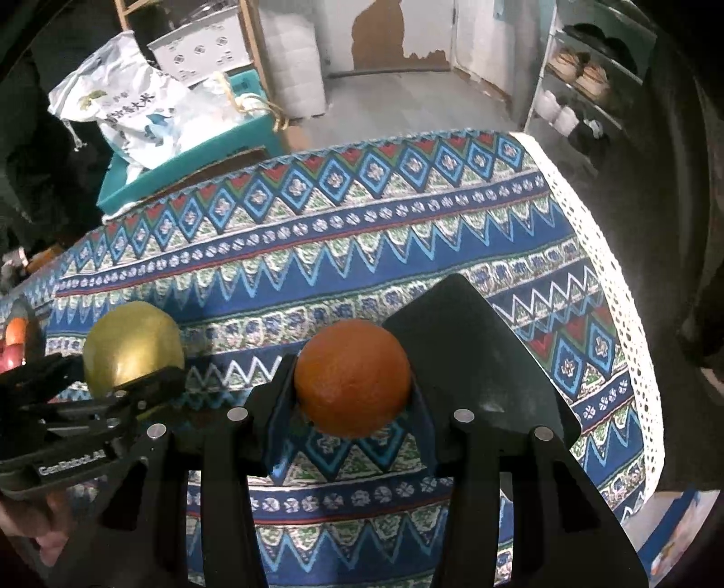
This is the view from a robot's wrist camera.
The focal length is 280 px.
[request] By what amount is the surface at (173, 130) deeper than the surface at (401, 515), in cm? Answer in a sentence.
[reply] Behind the surface at (401, 515), at a greater camera distance, sits the surface at (173, 130), by 22.9 cm.
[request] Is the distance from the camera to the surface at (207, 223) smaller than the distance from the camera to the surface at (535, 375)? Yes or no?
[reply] no
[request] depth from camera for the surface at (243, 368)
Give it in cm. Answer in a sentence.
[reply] In this image, the depth of the surface at (243, 368) is roughly 19.0 cm.
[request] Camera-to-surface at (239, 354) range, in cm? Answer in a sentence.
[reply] Along the camera's viewing axis, the surface at (239, 354) is 19.4 cm out.
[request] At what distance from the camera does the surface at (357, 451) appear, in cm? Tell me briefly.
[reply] The surface at (357, 451) sits 15.8 cm from the camera.
